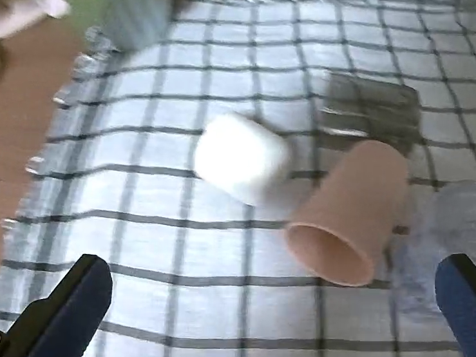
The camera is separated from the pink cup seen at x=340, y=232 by 26 cm.
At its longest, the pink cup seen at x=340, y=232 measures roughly 12 cm.
